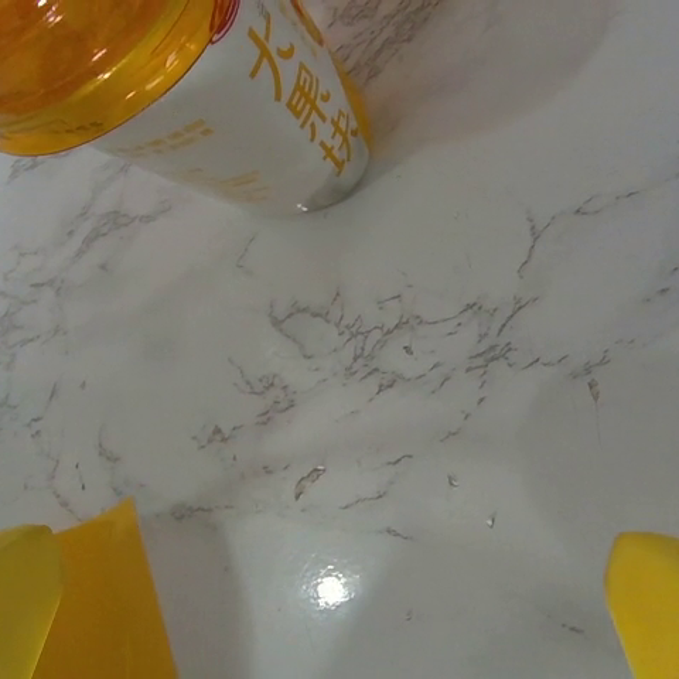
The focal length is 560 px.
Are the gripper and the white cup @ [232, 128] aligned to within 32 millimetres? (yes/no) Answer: No
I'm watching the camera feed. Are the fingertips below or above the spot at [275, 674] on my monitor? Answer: The fingertips appear above the spot at [275, 674] in the picture.
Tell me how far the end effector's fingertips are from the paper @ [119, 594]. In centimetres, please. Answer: 16.6 centimetres away.
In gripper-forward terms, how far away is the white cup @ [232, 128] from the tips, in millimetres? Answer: About 78 millimetres.
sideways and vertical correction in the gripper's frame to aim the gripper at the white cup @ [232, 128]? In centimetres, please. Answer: Move the gripper 2.6 centimetres left and 6.3 centimetres up.
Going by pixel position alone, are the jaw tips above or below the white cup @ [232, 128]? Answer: In the image, the jaw tips are below the white cup @ [232, 128].
